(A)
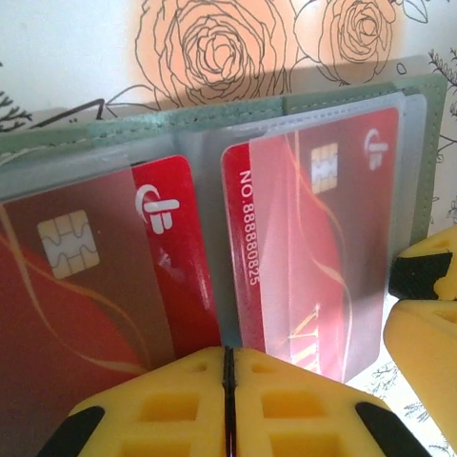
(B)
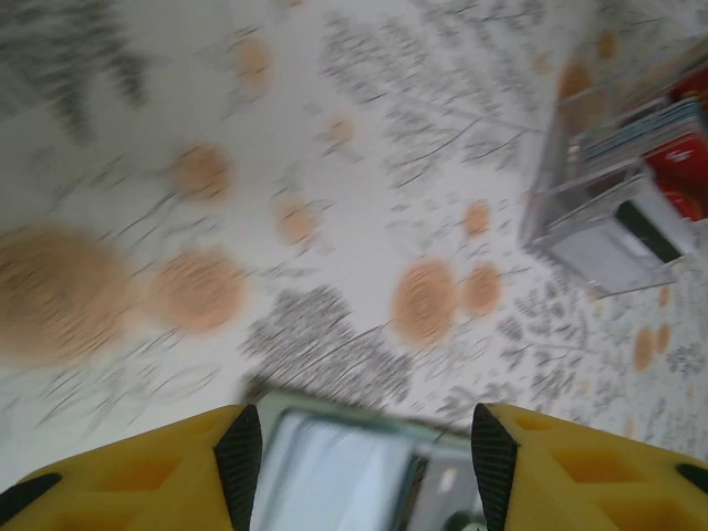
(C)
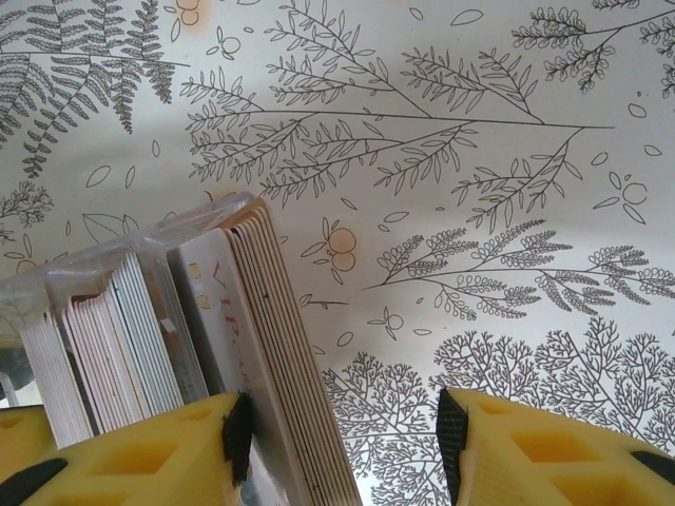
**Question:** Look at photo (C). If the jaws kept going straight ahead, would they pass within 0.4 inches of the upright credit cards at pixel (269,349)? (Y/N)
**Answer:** N.

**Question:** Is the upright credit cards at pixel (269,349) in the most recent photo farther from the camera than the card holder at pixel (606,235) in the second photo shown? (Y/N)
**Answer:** N.

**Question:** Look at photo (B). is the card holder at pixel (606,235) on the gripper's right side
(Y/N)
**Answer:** Y.

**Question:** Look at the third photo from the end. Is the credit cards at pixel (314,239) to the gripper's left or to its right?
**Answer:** Right.

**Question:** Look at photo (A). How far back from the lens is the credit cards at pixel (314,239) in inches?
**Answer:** Around 3.6 inches.

